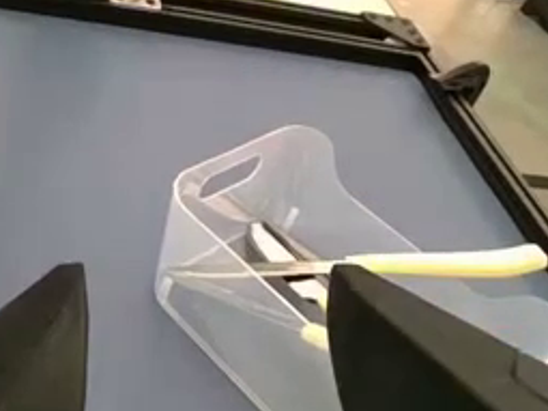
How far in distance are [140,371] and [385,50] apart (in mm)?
481

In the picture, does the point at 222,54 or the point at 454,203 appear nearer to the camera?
the point at 454,203

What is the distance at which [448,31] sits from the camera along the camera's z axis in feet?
10.527

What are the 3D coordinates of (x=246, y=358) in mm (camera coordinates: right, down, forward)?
(-17, 83, 383)

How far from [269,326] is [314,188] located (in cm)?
13.4

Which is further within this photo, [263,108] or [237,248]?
[263,108]

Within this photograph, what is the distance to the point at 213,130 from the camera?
0.573 meters

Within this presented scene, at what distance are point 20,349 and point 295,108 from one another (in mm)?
579

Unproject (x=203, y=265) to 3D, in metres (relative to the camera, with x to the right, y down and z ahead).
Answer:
(-0.040, 0.033, 0.384)

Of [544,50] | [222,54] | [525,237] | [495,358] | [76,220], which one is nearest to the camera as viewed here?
[495,358]

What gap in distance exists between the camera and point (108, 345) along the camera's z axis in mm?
386

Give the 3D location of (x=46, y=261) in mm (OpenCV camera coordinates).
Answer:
(-140, 35, 413)

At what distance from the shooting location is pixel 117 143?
51.9cm

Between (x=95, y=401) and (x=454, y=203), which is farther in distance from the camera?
(x=454, y=203)

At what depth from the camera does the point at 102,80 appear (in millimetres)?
573

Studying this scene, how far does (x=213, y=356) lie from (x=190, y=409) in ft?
0.118

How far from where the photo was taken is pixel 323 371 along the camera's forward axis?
0.356 m

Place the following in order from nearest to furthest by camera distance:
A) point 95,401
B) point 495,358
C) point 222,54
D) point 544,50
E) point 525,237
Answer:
point 495,358
point 95,401
point 525,237
point 222,54
point 544,50

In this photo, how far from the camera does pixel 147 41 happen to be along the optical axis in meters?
0.645

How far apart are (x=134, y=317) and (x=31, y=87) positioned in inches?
9.27

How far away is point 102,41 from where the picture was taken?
2.033ft

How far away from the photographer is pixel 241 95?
2.057 ft

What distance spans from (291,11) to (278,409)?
1.578 ft
